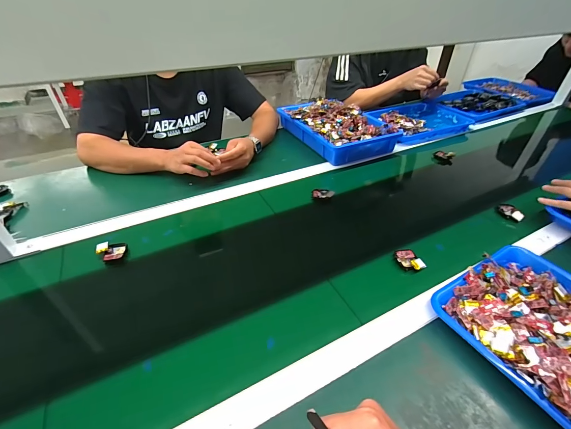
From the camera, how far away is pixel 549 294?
16.65 inches

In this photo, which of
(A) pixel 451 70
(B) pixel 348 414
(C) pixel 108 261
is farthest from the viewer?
(A) pixel 451 70

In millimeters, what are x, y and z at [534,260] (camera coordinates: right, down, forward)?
(428, 79, 494)

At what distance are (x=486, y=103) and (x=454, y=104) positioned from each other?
137 millimetres

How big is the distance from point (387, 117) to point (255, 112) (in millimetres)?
457

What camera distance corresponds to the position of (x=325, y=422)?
0.27 meters

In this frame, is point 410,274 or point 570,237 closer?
point 410,274

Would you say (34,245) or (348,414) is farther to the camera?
(34,245)

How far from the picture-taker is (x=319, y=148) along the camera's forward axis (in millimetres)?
826

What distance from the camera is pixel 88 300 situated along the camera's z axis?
2.378 feet

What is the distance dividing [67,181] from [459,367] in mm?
929

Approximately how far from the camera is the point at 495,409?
0.34 metres

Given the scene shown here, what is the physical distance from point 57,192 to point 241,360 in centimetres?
65.7

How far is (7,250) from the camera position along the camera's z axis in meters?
0.51

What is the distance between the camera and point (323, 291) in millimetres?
469

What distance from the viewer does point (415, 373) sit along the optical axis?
37.1 cm

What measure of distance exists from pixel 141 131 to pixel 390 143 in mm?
742

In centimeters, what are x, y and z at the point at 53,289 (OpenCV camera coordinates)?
(-50.1, 16.1, 62.0)

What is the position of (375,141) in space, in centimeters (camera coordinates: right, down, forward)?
(25.3, -20.6, 80.9)

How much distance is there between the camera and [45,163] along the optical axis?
205.3cm

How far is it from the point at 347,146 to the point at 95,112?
0.68 meters

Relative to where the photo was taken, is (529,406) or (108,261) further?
(108,261)

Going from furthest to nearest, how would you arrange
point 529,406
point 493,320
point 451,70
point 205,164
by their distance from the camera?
point 451,70, point 205,164, point 493,320, point 529,406
